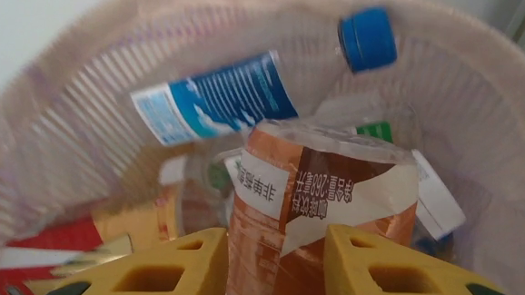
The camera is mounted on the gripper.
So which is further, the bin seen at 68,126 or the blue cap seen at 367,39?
bin
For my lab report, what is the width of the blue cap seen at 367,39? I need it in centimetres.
2.5
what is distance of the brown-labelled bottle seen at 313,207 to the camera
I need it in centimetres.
10.6
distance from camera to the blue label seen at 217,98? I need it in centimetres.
18.5
